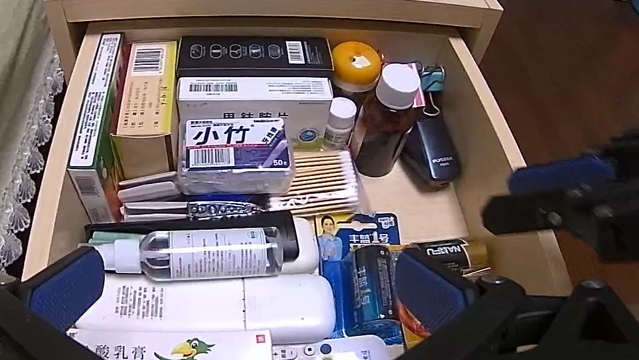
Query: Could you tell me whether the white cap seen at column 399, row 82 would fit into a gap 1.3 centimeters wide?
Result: No
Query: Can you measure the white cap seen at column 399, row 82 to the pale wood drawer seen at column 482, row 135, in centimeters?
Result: 8.9 centimeters
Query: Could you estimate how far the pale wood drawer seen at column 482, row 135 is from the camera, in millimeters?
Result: 351 millimeters
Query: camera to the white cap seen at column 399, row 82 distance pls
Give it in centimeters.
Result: 33.8 centimeters
